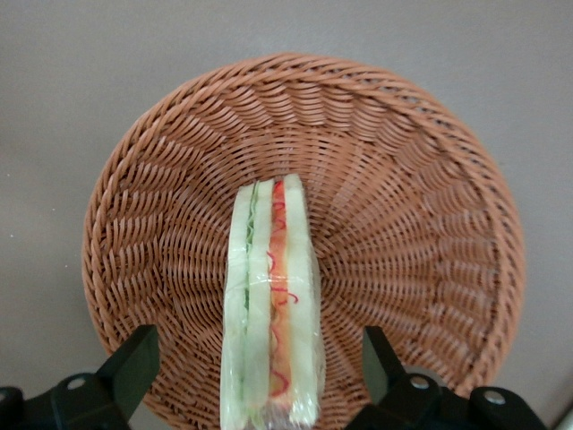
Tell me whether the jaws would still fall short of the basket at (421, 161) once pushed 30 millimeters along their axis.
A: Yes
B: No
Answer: A
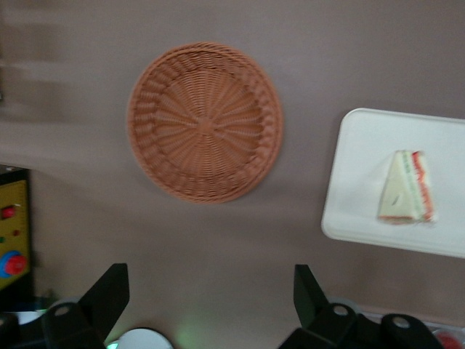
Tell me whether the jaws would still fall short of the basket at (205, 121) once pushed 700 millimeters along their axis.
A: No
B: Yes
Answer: A
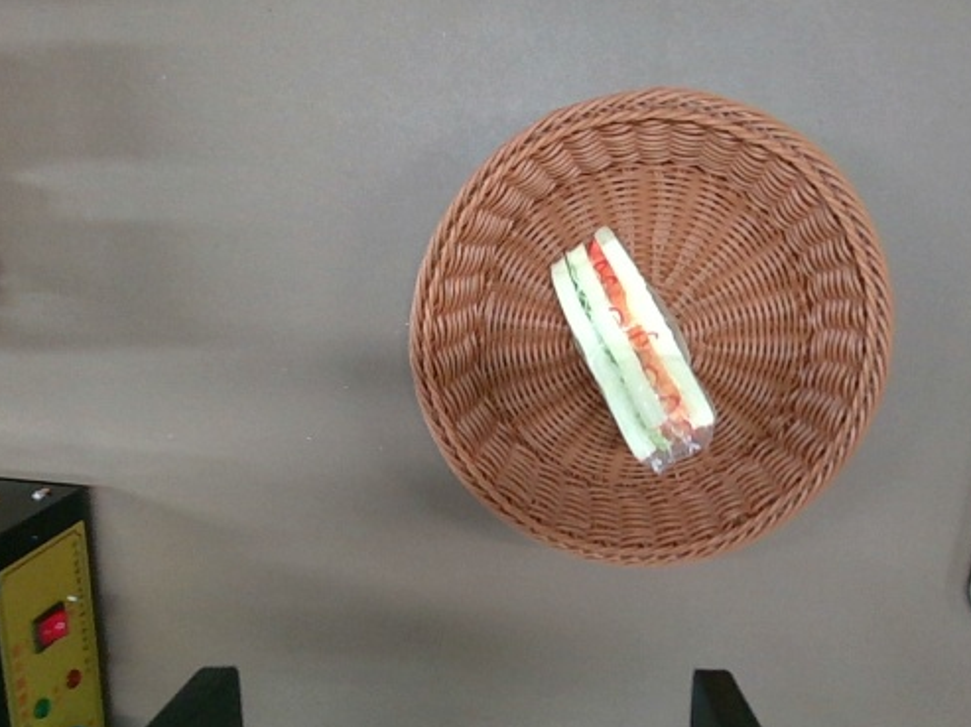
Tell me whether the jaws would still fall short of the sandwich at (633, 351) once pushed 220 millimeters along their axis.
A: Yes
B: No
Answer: A
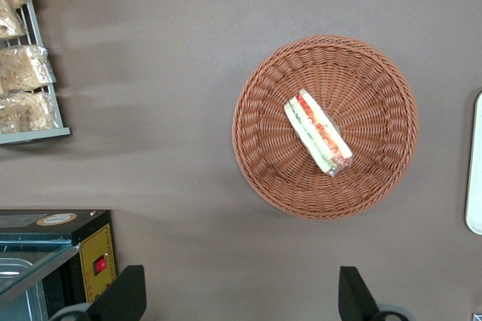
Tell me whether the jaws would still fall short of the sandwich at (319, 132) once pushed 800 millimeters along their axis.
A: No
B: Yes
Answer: A
